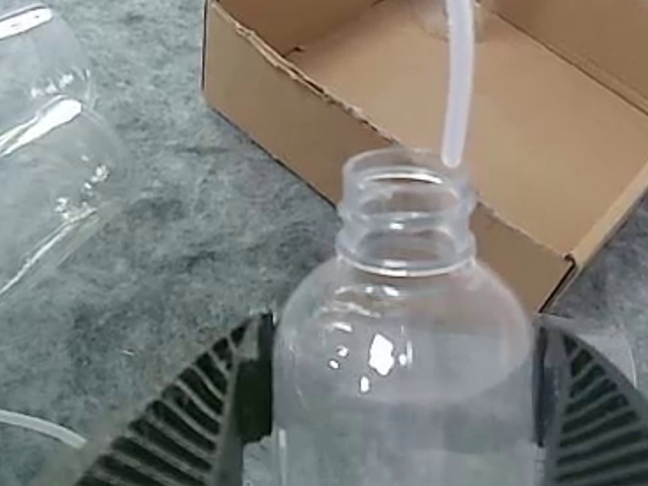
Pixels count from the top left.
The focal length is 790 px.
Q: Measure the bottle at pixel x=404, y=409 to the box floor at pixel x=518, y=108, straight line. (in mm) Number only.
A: 258
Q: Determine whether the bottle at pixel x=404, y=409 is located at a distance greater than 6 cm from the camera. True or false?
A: true
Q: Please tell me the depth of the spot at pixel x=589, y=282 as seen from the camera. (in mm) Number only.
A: 299
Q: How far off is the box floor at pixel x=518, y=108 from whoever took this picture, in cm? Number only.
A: 34.8
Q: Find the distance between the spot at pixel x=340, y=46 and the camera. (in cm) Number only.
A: 35.1
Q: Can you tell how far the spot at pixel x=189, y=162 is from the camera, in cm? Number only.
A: 30.4
